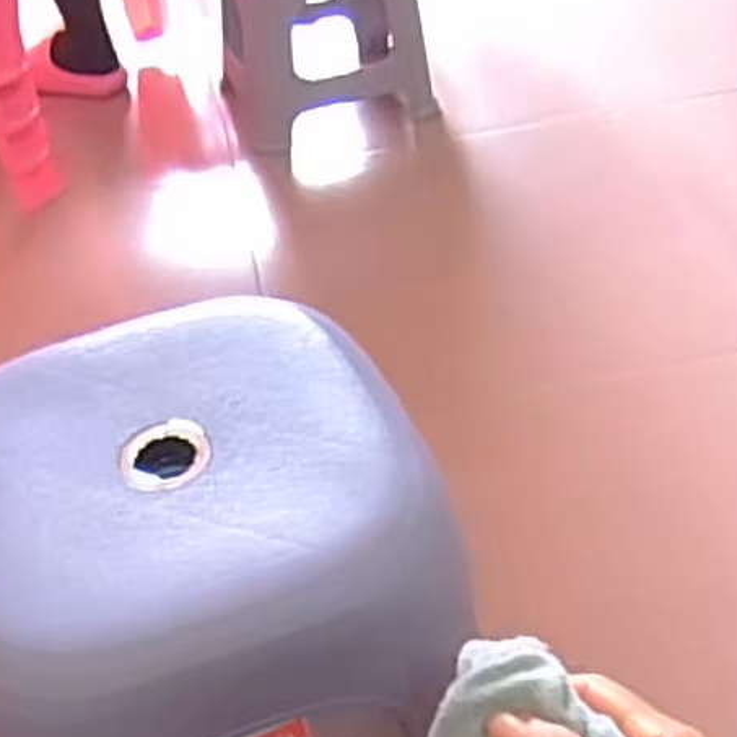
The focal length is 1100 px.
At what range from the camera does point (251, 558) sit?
1.690 ft

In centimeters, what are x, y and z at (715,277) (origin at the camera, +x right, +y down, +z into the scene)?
(45.0, -11.8, 146.2)

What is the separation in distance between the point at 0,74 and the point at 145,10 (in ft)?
1.698

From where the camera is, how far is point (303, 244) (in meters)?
1.532

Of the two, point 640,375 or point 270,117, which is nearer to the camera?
point 640,375

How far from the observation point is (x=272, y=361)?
60.5 cm

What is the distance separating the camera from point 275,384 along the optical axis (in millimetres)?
592

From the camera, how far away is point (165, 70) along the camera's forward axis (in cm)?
201.9

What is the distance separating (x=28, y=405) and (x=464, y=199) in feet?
3.347

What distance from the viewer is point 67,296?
1842mm

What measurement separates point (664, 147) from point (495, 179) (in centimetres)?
25.3

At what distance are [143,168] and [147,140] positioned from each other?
2.15 inches

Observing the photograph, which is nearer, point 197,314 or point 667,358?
point 197,314

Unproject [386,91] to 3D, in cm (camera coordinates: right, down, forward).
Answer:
(2.8, -44.4, 179.0)

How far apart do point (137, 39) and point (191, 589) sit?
167.0cm

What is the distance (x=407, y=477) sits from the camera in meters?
0.537

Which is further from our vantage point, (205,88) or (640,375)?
(205,88)

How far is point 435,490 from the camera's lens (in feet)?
1.766

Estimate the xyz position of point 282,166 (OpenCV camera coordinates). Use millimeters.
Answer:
(-133, -308, 1688)

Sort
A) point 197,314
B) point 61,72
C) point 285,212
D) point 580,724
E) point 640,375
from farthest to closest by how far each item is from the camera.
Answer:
point 61,72, point 285,212, point 640,375, point 197,314, point 580,724

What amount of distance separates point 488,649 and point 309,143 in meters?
1.726

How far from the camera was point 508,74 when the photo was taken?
89.95 inches

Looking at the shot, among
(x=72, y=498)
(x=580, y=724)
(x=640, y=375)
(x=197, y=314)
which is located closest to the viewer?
(x=580, y=724)
